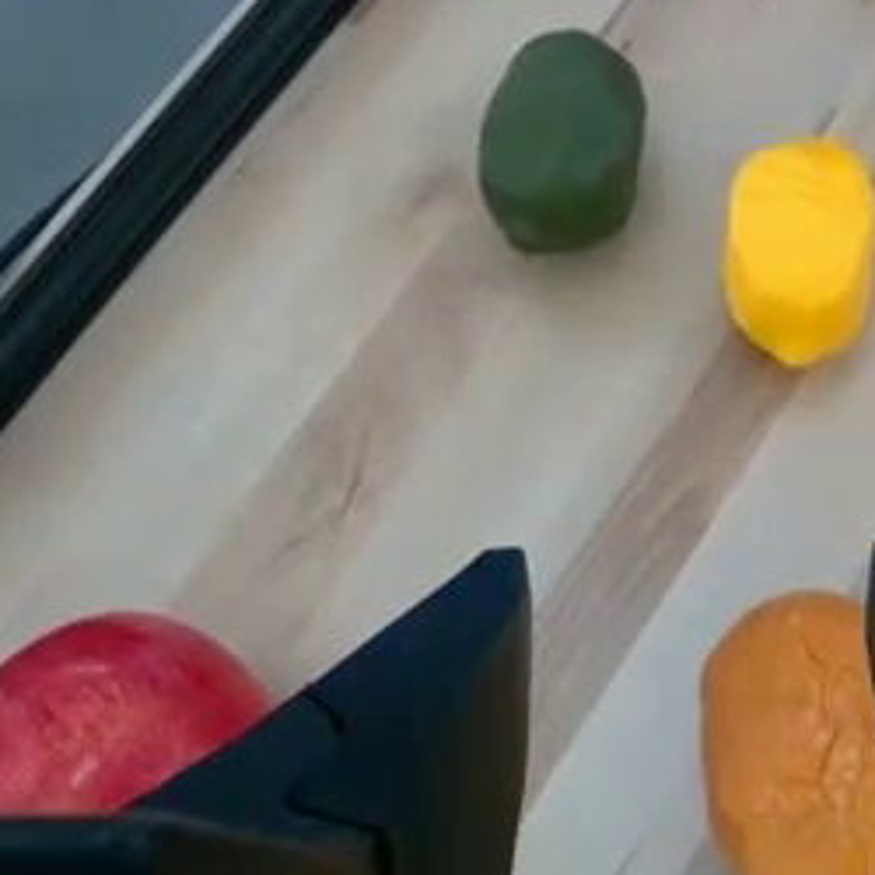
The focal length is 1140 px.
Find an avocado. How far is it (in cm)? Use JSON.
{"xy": [561, 131], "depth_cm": 34.7}
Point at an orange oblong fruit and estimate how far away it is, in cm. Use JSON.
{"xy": [803, 796], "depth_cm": 25.3}
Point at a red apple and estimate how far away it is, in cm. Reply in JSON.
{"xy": [117, 698], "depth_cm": 27.2}
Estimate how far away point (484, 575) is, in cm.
9.9
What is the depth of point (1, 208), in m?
1.590
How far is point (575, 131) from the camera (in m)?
0.347
